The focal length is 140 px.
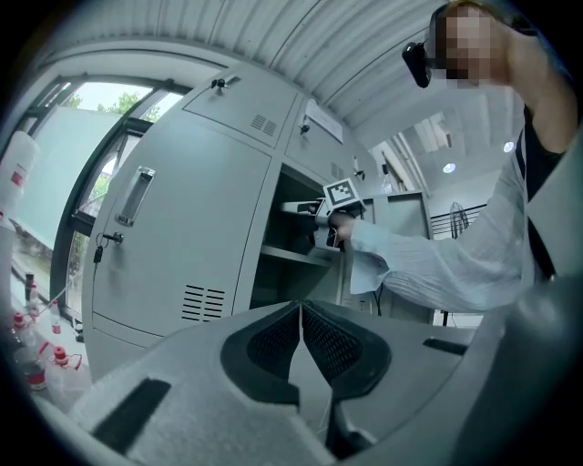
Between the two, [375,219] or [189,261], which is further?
[375,219]

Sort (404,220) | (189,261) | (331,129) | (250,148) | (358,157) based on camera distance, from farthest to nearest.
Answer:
1. (358,157)
2. (331,129)
3. (404,220)
4. (250,148)
5. (189,261)

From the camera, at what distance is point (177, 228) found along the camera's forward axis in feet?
0.619

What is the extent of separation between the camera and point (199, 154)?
22.2cm

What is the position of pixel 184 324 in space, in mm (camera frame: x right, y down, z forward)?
(-182, 151, 167)

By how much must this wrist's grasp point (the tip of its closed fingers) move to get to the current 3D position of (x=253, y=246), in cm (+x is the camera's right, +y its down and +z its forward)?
(-8.7, -2.8, 14.9)

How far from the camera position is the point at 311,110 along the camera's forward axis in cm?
46.5

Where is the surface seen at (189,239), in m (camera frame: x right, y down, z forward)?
(-0.177, 0.011, 0.198)

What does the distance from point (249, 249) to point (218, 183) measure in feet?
0.469

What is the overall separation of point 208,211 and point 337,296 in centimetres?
37.8

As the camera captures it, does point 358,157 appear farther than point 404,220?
Yes

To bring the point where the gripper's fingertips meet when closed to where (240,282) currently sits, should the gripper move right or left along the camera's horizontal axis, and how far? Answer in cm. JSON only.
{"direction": "left", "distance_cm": 10.7}

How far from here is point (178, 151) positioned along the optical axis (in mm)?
198

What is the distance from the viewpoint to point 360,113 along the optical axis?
4.059ft

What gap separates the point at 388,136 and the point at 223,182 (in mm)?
1866

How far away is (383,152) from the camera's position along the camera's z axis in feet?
11.137

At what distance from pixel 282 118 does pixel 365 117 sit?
1.632 m

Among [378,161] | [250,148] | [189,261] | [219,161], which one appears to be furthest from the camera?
[378,161]

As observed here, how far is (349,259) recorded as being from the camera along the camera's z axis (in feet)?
1.278

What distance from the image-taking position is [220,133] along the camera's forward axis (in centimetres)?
25.1

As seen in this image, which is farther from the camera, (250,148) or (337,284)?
(337,284)

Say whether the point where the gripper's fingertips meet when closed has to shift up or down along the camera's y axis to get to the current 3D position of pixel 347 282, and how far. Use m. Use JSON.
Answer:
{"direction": "down", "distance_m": 0.089}

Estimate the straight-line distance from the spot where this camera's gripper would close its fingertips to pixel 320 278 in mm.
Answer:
384

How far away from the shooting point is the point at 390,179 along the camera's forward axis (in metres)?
3.344

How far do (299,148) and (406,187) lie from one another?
6240 mm

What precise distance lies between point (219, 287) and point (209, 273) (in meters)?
0.029

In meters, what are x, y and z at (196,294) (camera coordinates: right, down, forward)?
(-0.163, 0.102, 0.189)
